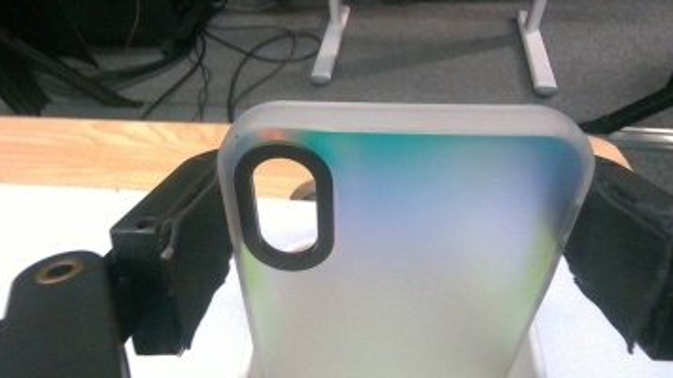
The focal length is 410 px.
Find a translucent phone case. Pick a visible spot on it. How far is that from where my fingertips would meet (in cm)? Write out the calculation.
Where the fingertips would meet: at (385, 173), depth ≈ 11.2 cm
Translucent phone case: at (407, 237), depth ≈ 7.6 cm
Forward = object depth − fingertip depth = 7.6 − 11.2 = -3.6 cm
Right of the fingertips ≈ 0.1 cm
Down from the fingertips ≈ 1.0 cm
Total distance = √(forward² + right² + down²) = √((-3.6)² + 0.1² + 1.0²) = 3.7 cm
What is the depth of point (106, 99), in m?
1.347
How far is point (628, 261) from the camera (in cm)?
7.1
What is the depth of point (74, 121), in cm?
39.5
